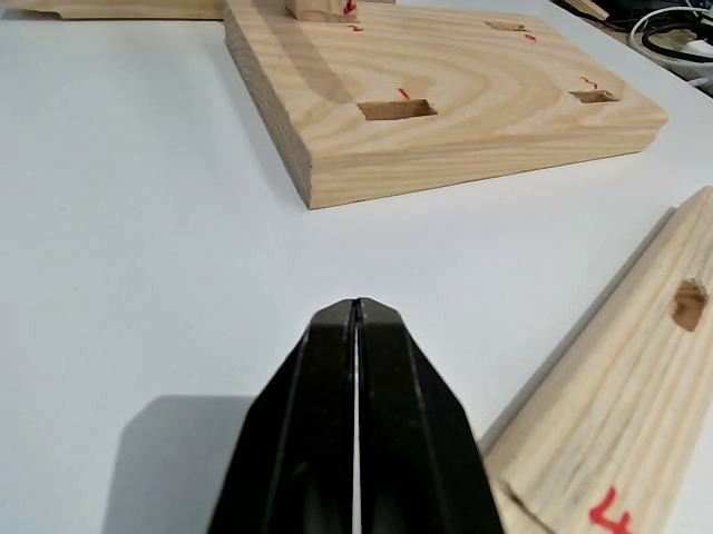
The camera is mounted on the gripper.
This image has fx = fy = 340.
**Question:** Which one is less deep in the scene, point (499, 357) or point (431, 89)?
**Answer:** point (499, 357)

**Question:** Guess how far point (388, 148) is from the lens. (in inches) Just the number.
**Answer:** 5.2

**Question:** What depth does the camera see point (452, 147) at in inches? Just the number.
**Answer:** 5.7

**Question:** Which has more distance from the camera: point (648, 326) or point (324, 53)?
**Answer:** point (324, 53)

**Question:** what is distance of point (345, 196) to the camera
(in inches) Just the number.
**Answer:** 5.6

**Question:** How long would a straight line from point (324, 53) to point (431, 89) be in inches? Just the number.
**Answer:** 2.1

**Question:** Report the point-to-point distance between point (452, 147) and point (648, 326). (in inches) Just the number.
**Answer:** 3.9

